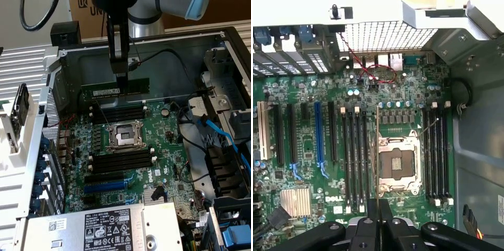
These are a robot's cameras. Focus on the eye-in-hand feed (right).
Q1. Looking at the picture, what's the actual width of the silver heat sink at x=295, y=202? Tell me briefly.
A1. The silver heat sink at x=295, y=202: about 4.6 centimeters.

